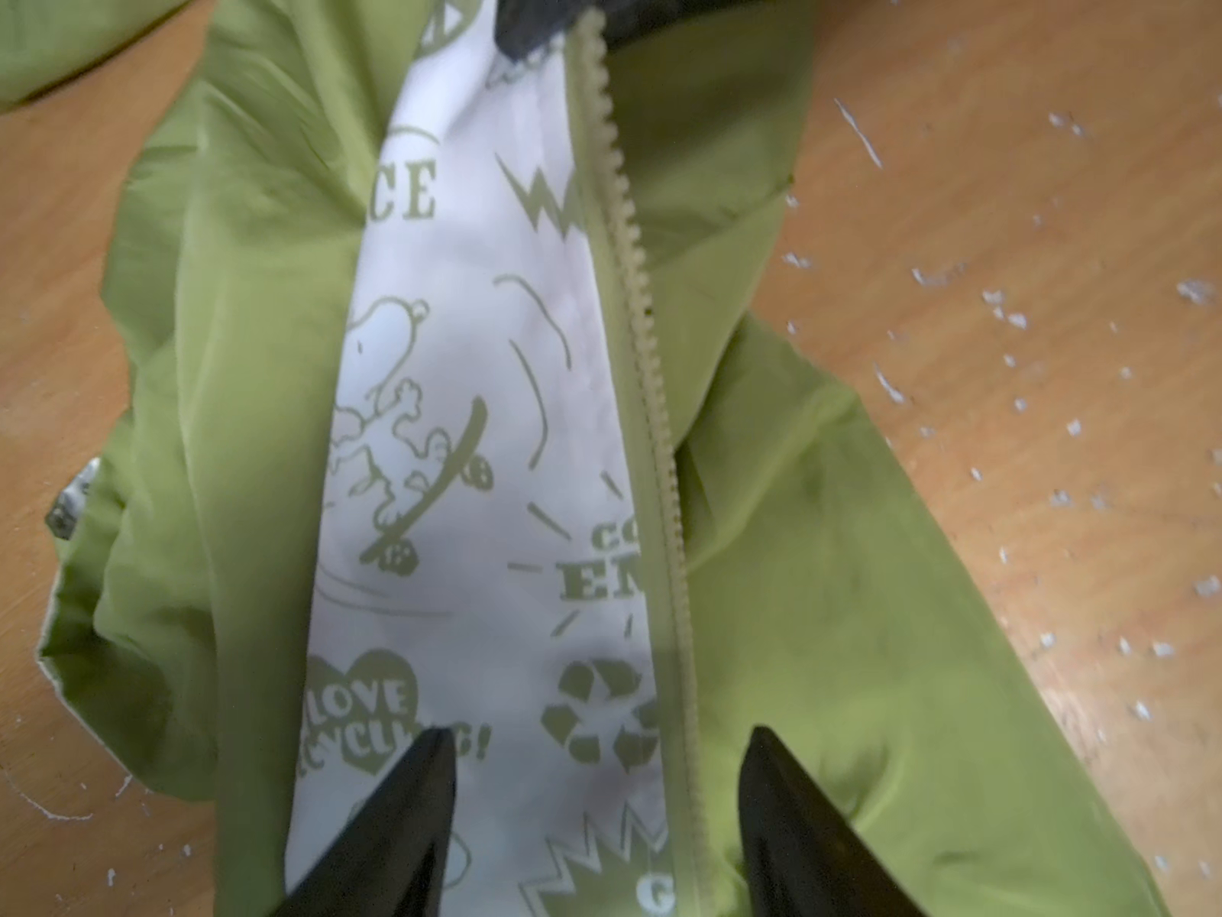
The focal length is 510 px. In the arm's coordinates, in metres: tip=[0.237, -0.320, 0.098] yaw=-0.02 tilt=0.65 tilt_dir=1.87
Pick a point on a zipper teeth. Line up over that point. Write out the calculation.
Zipper teeth: at (591, 55)
Where the gripper would land: (646, 657)
Gap right in the picture: about 0.007 m, ignoring height (the point only appears left of the landing spot because of the viewpoint)
Gap up in the picture: about 0.111 m
Picture right, in the arm's axes = (cos(yaw), sin(yaw)) = (cos(-0.02), sin(-0.02)) = (1.000, -0.020)
Picture up, in the arm's axes = (-sin(yaw), cos(yaw)) = (0.020, 1.000)
Move = gap right * picture right + gap up * picture up = 0.007 * (1.000, -0.020) + 0.111 * (0.020, 1.000) = (0.009, 0.111) m
Target = tip + move = (0.237, -0.320) + (0.009, 0.111) = (0.246, -0.209) m
Length of the move = sqrt(0.009^2 + 0.111^2) = 0.111 m
Lined up before moving (within 0.02 m)? 0.111 >= 0.02, so no
